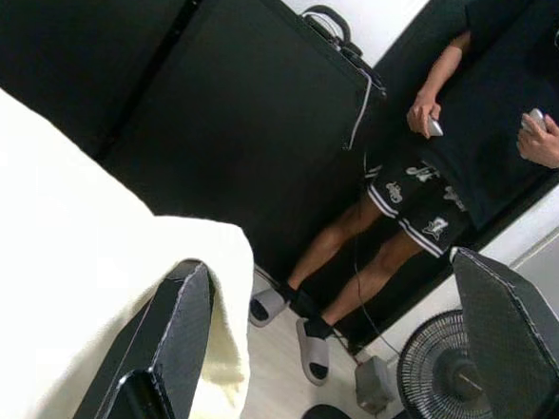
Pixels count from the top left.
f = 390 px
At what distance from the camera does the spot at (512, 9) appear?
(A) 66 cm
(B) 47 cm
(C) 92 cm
C
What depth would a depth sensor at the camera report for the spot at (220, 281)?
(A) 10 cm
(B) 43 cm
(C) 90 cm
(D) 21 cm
A
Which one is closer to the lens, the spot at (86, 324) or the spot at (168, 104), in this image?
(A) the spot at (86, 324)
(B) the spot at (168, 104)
A
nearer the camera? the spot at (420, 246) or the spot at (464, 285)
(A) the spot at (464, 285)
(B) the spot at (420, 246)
A
